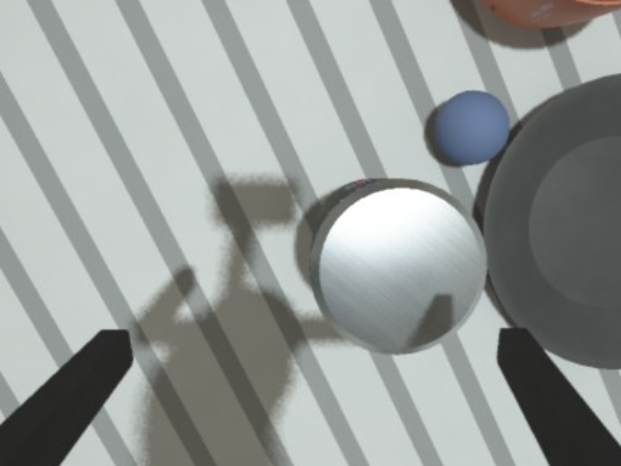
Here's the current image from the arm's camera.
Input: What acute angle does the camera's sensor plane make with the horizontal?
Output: Approx. 7 deg
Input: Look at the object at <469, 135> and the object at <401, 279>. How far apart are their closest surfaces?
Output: Approx. 28 millimetres
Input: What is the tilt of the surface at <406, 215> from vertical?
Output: Approx. 90 deg
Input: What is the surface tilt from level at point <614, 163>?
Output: Approx. 0 deg
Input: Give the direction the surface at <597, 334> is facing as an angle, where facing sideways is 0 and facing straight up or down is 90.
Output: Approx. 62 deg
